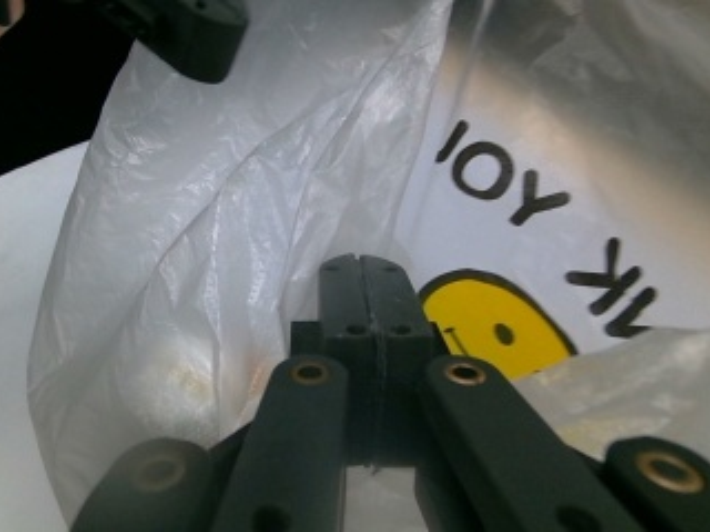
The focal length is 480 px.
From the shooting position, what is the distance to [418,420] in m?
0.08

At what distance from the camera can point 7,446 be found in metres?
0.30

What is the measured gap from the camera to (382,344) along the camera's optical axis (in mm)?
78

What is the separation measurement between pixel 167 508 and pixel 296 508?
0.044 feet

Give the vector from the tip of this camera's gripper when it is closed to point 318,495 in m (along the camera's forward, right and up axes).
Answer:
(-0.063, -0.003, -0.017)

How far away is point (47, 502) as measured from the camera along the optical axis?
275 millimetres

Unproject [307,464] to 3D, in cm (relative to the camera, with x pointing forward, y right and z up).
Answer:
(5.3, -0.5, -2.2)

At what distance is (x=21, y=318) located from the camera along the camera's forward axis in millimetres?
355

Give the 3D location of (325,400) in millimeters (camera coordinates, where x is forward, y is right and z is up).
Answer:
(65, -4, -18)

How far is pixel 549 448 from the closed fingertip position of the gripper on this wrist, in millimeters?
63

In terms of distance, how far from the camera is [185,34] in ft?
0.41

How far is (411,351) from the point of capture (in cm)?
7.8

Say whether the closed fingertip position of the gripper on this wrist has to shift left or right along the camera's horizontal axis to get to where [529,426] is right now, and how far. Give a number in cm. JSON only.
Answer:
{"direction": "right", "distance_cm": 2.2}

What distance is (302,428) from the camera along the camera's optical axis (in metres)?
0.06

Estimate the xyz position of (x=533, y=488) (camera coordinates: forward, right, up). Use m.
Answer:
(0.050, 0.018, -0.022)

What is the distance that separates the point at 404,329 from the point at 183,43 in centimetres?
10.0

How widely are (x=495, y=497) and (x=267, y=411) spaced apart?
29 millimetres

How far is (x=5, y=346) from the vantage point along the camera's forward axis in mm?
341
